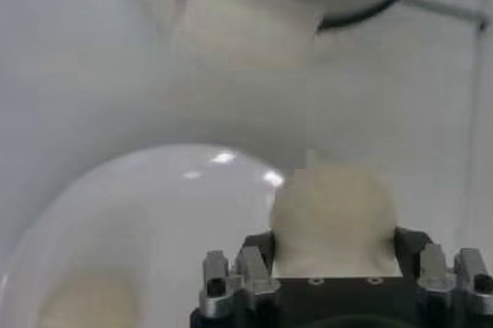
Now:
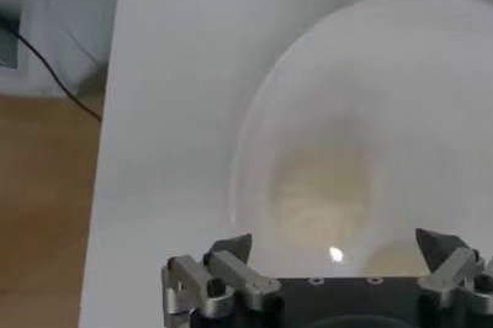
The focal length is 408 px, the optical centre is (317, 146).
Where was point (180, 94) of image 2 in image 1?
out of view
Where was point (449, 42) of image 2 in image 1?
[211, 180]
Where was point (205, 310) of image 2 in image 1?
on the gripper
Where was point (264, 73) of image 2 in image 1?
[43, 211]
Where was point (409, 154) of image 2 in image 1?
[179, 273]
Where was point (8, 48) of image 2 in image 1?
out of view
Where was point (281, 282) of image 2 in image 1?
on the gripper
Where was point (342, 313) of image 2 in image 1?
on the gripper
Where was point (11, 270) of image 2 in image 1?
out of view
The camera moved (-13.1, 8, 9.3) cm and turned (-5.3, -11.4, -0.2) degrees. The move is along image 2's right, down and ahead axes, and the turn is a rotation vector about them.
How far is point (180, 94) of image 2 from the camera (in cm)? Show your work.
Same point in image 1: out of view, so can't triangulate
Depth ≈ 31.5 cm
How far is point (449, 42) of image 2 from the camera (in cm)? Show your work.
Same point in image 1: (211, 180)
Lens distortion: small
Corrected for the turn = (211, 180) rotated by (5.3, 11.4, 0.2) degrees = (295, 141)
Parallax in x = 295 − 449 = -154 px
Pixels from centre = 295 − 317 = -22 px
Depth = (focal length × move right − pixels from centre × move ahead) ÷ parallax = (408 × (-13.1) − (-22) × 9.3) ÷ (-154) = (-5344.8 − (-204.6)) ÷ (-154) = -5140.2 ÷ (-154) = 33.4 cm
